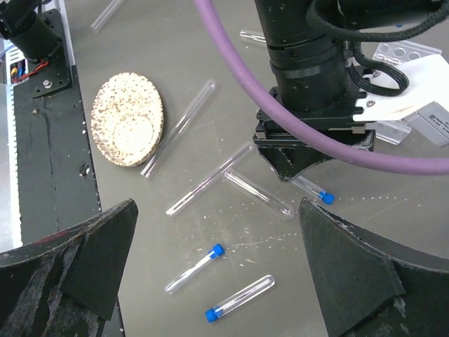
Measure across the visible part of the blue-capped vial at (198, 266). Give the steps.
Physical span ≈ 8.8 cm
Edges: (166, 292), (222, 247)
Span in pixels = sqrt((222 - 166)^2 + (292 - 247)^2) = 72 px
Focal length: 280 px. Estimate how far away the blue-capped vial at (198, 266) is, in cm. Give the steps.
Depth = focal length * physical span / span in pixels = 280 * 8.8 / 72 = 34.2 cm
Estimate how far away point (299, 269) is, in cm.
32.0
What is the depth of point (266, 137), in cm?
24.4
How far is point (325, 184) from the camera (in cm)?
35.0
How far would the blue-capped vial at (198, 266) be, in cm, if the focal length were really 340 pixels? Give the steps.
Depth = focal length * physical span / span in pixels = 340 * 8.8 / 72 = 41.6 cm
